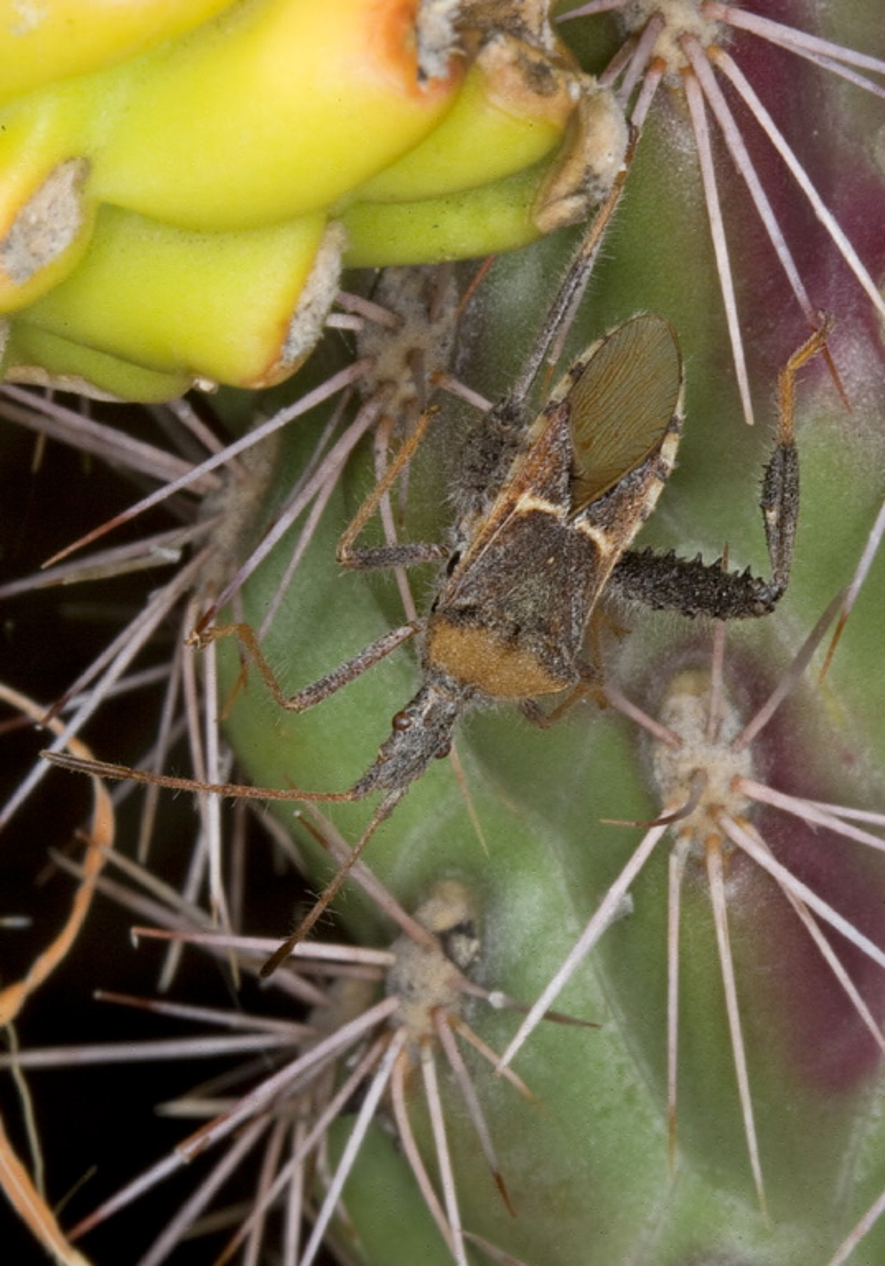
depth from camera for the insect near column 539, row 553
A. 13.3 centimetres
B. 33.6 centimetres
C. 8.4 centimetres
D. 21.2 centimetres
C. 8.4 centimetres
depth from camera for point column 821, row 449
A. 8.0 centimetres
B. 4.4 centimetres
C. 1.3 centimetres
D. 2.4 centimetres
A. 8.0 centimetres
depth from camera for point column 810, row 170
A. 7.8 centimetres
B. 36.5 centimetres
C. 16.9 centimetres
A. 7.8 centimetres
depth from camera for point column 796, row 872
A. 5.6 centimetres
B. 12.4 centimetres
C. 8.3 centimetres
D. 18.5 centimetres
C. 8.3 centimetres
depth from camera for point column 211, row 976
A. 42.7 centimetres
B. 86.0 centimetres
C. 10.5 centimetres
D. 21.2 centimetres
C. 10.5 centimetres
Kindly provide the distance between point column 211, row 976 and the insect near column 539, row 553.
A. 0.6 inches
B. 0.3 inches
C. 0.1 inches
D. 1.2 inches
D. 1.2 inches
